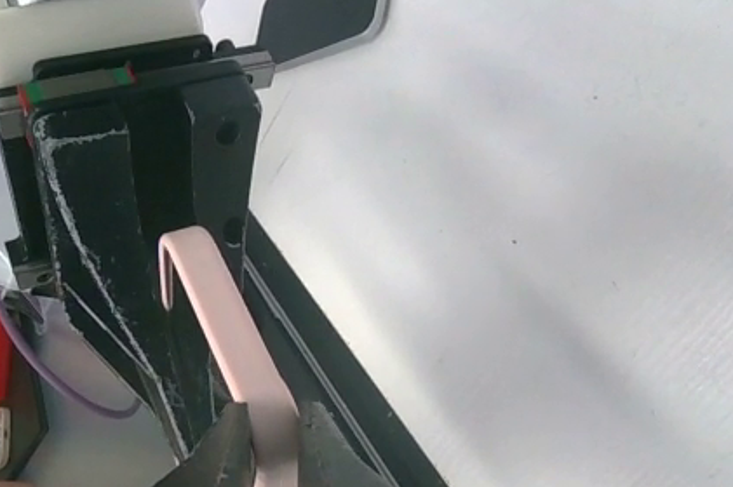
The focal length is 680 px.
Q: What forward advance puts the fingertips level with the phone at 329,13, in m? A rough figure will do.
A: Approx. 0.43m.
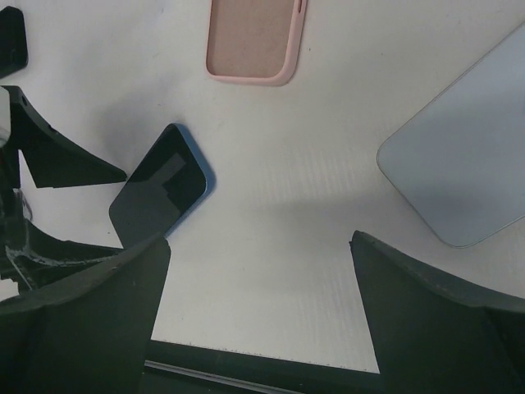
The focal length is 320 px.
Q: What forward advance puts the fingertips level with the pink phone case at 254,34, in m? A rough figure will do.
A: Approx. 0.15m.
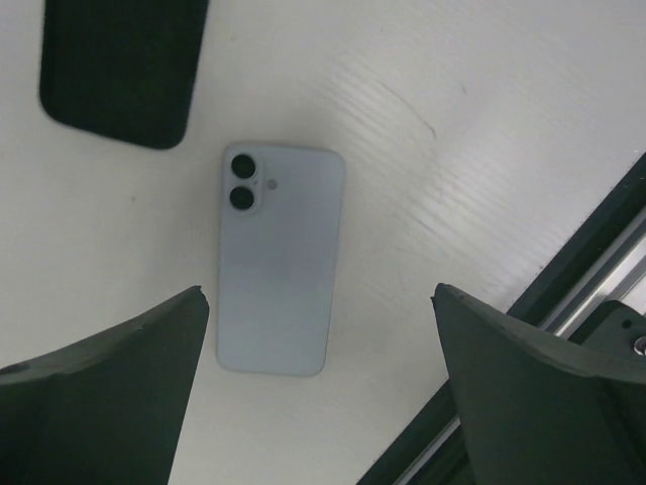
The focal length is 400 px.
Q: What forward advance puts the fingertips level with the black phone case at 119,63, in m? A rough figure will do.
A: Approx. 0.12m.
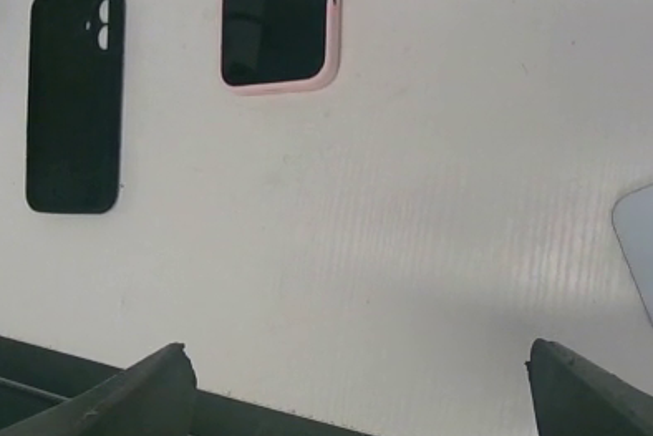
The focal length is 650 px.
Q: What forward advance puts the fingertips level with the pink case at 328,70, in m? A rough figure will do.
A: Approx. 0.23m.
